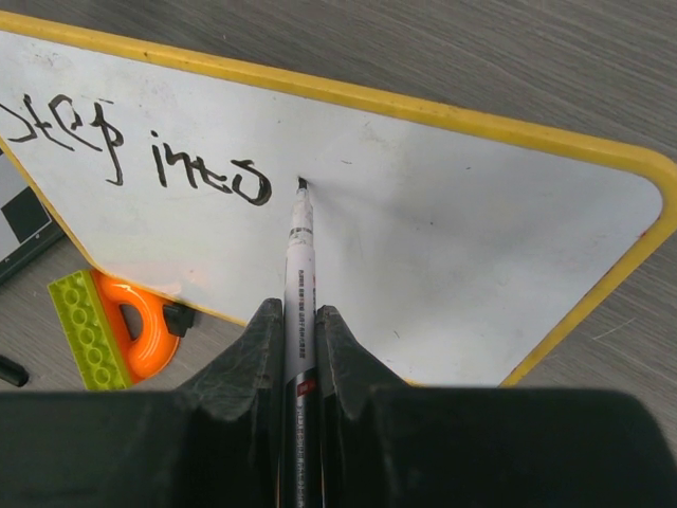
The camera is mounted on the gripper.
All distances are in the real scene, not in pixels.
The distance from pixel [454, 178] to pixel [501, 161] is 1.8cm.
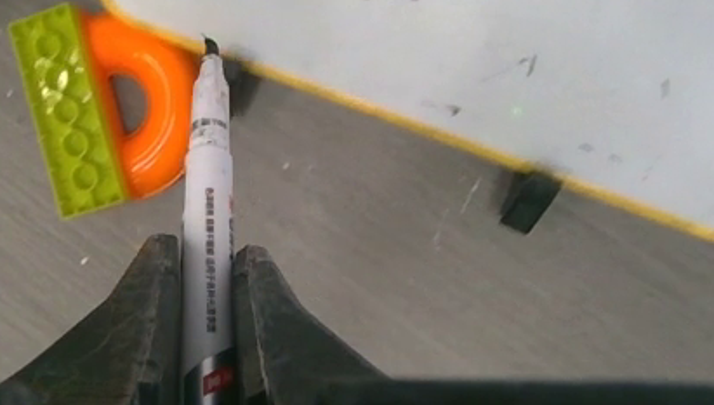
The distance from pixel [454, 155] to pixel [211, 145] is 21.7cm.
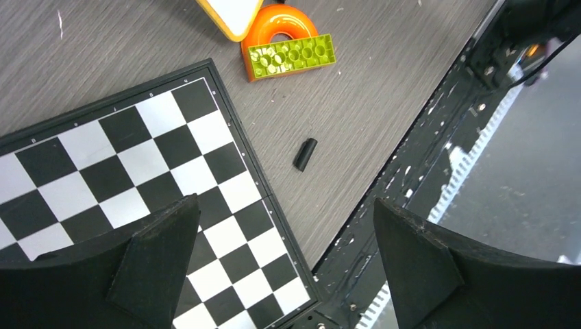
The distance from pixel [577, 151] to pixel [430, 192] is 34.1cm.
